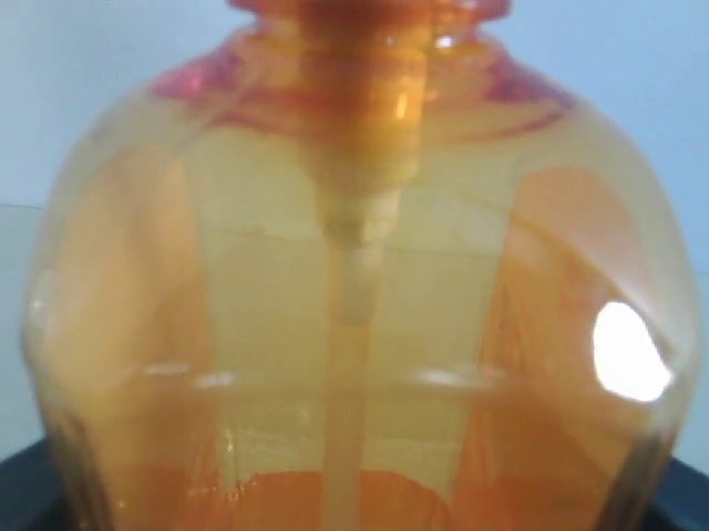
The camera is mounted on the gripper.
the spot at pixel (705, 17) observed depth (inches)	17.0
viewer distance to the spot at pixel (164, 69) (inches)	19.3
depth reading for the spot at pixel (634, 113) (inches)	18.6
